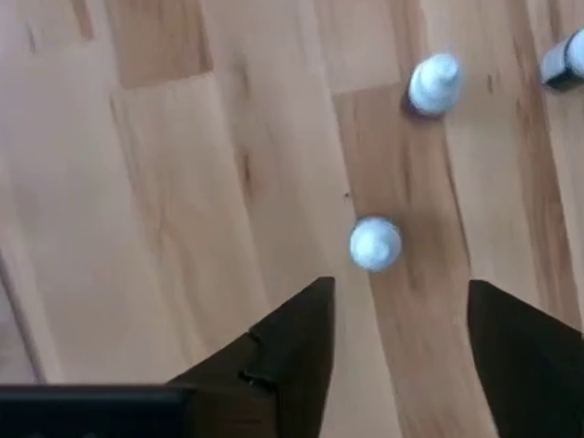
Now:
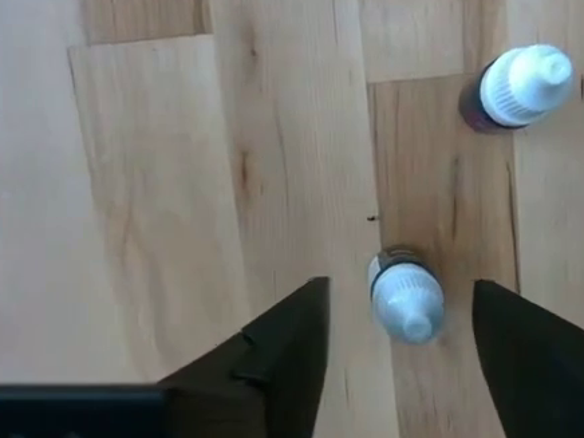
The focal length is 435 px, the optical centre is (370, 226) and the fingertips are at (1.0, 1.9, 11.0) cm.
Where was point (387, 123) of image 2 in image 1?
[349, 124]
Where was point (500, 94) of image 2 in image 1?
[420, 94]
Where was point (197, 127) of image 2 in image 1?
[208, 142]
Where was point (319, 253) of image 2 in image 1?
[309, 225]
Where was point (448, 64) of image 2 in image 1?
[390, 75]
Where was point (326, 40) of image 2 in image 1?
[298, 66]
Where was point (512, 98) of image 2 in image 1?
[427, 93]
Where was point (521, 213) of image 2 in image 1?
[458, 181]
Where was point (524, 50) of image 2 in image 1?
[430, 59]
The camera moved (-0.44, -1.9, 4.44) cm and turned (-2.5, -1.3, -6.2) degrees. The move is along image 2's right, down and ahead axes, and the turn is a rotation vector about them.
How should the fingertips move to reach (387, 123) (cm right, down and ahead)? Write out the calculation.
Same point in image 1: (349, 124)
Lens distortion: small
With the camera's turn undone = (349, 124) rotated by (2.5, 1.3, 6.2) degrees = (371, 103)
Parallax in y = 103 - 123 = -20 px
Pixels from centre = 103 - 226 = -123 px
Depth = (focal length * move down - pixels from centre * move ahead) / parallax = (435 * (-1.9) - (-123) * 4.44) / (-20) = (-826.5 - (-546.12)) / (-20) = -280.38 / (-20) = 14.0 cm
Right of the camera = (x - centre x) * depth / focal length = (387 - 370) * 14.0 / 435 = 0.5 cm
Down from the camera = (y - centre y) * depth / focal length = (123 - 226) * 14.0 / 435 = -3.3 cm
From the fingertips = (right, down, depth) - fingertips = (0.5, -3.3, 14.0) - (1.0, 1.9, 11.0) = (-0.5, -5.2, 3.0) cm
Is that point where the fingertips would close? no
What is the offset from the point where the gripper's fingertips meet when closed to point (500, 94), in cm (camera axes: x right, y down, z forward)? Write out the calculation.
Same point in image 1: (420, 94)
Lens distortion: small
With the camera's turn undone = (420, 94) rotated by (2.5, 1.3, 6.2) degrees = (446, 79)
Parallax in x = 446 - 500 = -54 px
Pixels from centre = 446 - 370 = 76 px
Depth = (focal length * move right - pixels from centre * move ahead) / parallax = (435 * (-0.44) - 76 * 4.44) / (-54) = (-191.4 - 337.44) / (-54) = -528.84 / (-54) = 9.8 cm
Right of the camera = (x - centre x) * depth / focal length = (500 - 370) * 9.8 / 435 = 2.9 cm
Down from the camera = (y - centre y) * depth / focal length = (94 - 226) * 9.8 / 435 = -3.0 cm
From the fingertips = (right, down, depth) - fingertips = (2.9, -3.0, 9.8) - (1.0, 1.9, 11.0) = (1.9, -4.9, -1.2) cm
Is that point where the fingertips would close? no
